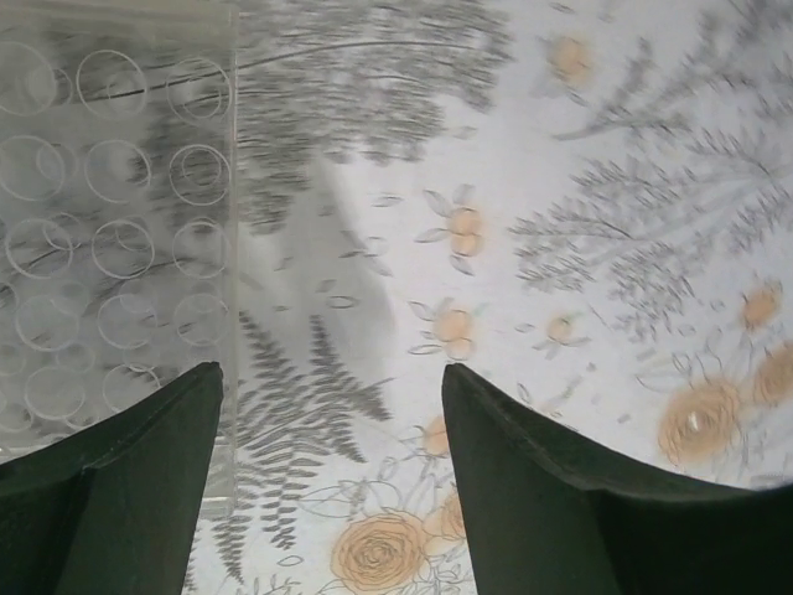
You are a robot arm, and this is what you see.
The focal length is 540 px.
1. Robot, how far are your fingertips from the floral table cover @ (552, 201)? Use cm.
9.7 centimetres
